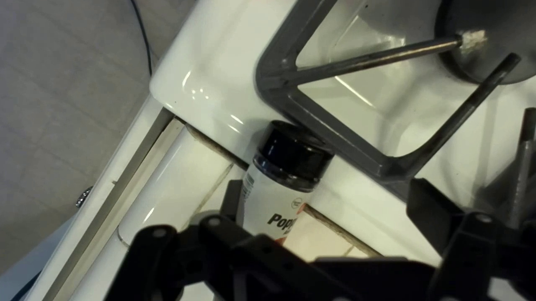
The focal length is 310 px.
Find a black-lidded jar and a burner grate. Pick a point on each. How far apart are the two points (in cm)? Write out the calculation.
Black-lidded jar: pixel (277, 196), depth ≈ 17.6 cm
Burner grate: pixel (341, 140), depth ≈ 21.0 cm
Difference across the image ≈ 5.6 cm
Depth difference = 21.0 - 17.6 = 3.4 cm
Distance = √(difference across the image² + depth difference²) = √(5.6² + 3.4²) = 6.6 cm
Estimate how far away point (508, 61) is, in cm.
17.1
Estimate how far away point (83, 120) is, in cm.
115.4
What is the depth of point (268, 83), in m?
0.19
